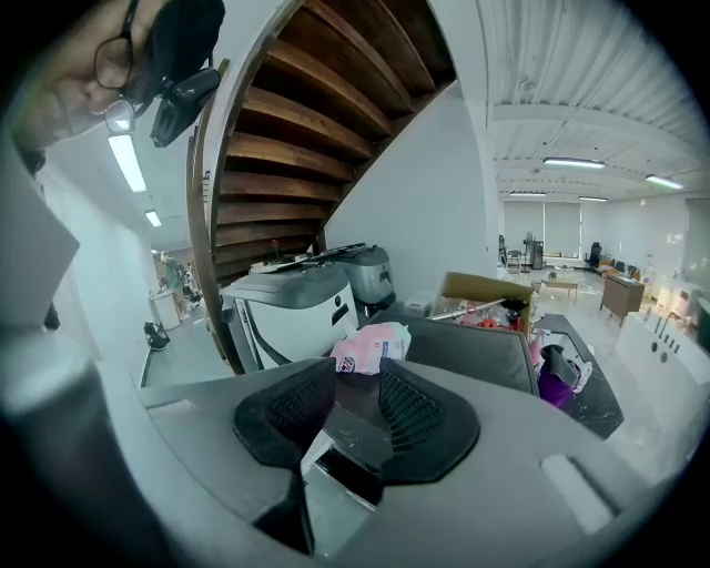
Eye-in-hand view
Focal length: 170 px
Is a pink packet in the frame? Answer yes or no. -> yes
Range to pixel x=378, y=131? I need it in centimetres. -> around 112.8 cm
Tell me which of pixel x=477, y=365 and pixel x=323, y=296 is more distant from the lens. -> pixel x=323, y=296
